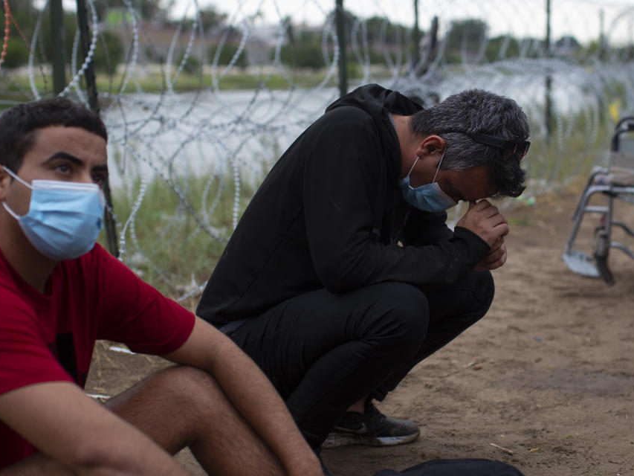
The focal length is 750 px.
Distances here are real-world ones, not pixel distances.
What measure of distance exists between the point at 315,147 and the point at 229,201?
398cm

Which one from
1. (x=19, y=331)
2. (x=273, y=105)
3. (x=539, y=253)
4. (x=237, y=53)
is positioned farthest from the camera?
(x=539, y=253)

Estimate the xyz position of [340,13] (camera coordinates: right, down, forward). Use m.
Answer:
(0.14, -1.41, 4.71)

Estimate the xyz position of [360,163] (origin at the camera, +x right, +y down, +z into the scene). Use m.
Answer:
(0.12, -0.21, 2.12)

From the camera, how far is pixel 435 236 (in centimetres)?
259

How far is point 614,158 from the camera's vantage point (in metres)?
4.81

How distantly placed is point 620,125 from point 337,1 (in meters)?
2.03

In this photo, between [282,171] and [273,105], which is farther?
[273,105]

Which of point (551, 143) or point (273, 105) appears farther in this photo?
point (551, 143)

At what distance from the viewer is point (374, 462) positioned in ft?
8.35

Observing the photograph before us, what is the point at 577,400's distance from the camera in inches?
120

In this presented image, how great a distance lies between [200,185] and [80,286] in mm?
4651

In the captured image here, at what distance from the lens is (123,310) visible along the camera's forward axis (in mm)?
1785

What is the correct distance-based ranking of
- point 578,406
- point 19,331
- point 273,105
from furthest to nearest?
point 273,105 > point 578,406 > point 19,331

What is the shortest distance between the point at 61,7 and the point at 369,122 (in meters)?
1.85

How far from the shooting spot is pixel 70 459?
4.53 ft

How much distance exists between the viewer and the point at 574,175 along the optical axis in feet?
26.8

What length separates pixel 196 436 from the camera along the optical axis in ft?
5.95

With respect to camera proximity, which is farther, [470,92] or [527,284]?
[527,284]

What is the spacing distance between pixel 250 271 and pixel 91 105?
1.57 m

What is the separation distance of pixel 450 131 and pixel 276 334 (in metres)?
0.79

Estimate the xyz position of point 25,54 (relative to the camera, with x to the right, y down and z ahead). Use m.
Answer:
(-4.06, -2.55, 10.52)

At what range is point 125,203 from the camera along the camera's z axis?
5.71 meters
